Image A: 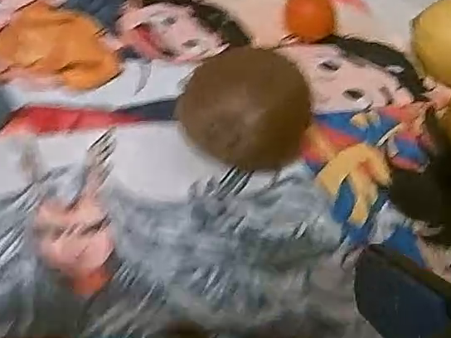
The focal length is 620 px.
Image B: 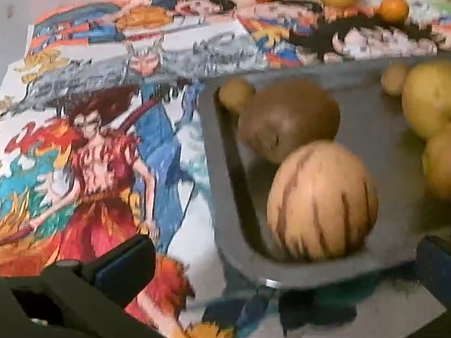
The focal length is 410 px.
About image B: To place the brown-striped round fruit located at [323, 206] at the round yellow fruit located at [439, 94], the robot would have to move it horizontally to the right in the image.
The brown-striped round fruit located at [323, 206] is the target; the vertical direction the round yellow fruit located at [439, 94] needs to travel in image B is down.
